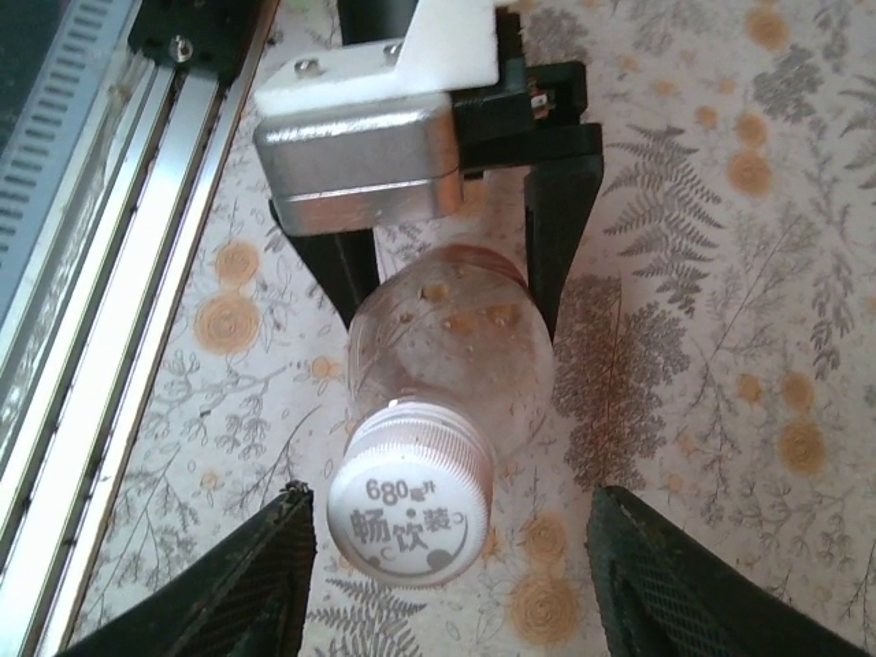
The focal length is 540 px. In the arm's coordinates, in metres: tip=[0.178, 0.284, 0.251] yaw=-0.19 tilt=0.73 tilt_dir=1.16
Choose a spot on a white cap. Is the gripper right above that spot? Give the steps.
White cap: pixel (414, 513)
Where the gripper would land: (451, 512)
Gap right in the image ≈ -0.007 m
Gap up in the image ≈ 0.001 m
Image right, in the arm's axes = (cos(yaw), sin(yaw)) = (cos(-0.19), sin(-0.19)) = (0.982, -0.189)
Image up, in the arm's axes = (-sin(yaw), cos(yaw)) = (0.189, 0.982)
Move = gap right · image right + gap up · image up = -0.007 · (0.982, -0.189) + 0.001 · (0.189, 0.982) = (-0.007, 0.002) m
Goal = tip + move = (0.178, 0.284) + (-0.007, 0.002) = (0.171, 0.286) m
Distance to move = √((-0.007)² + 0.002²) = 0.007 m
Lined up (within 0.02 m)? 0.007 < 0.02, so yes
